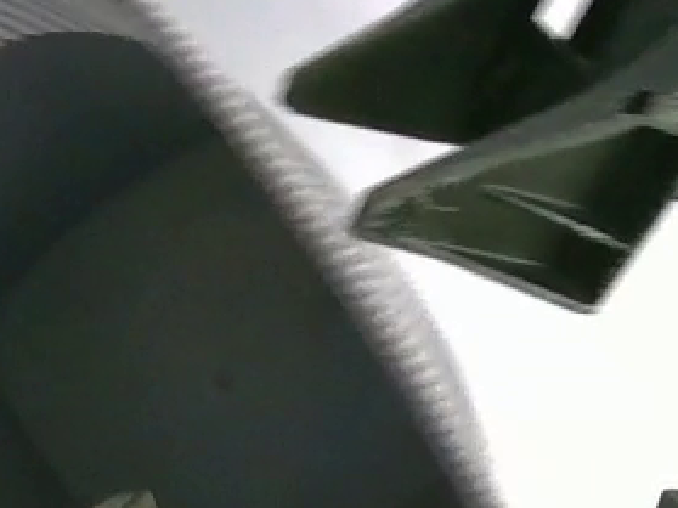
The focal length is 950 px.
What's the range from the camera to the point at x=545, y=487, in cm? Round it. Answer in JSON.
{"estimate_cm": 75}

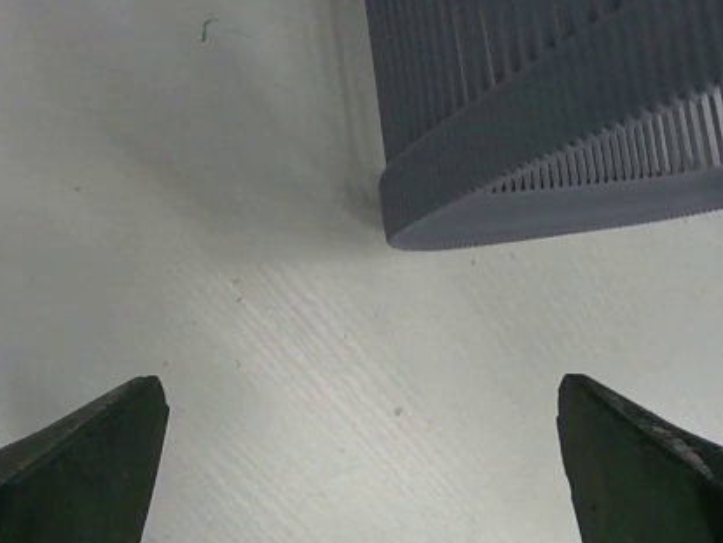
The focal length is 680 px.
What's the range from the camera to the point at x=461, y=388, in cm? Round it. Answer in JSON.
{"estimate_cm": 28}

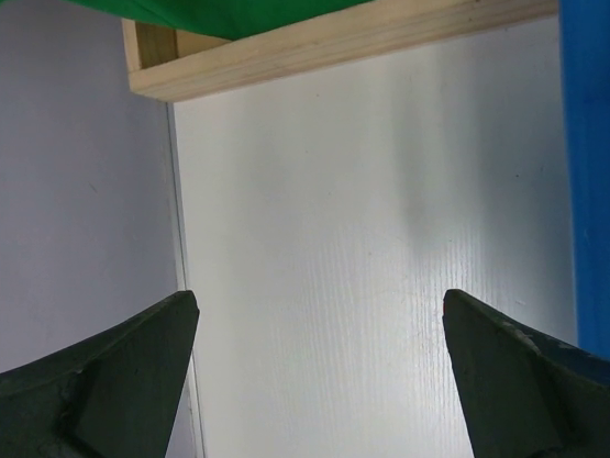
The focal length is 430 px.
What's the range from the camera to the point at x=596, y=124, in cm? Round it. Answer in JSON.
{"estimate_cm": 16}

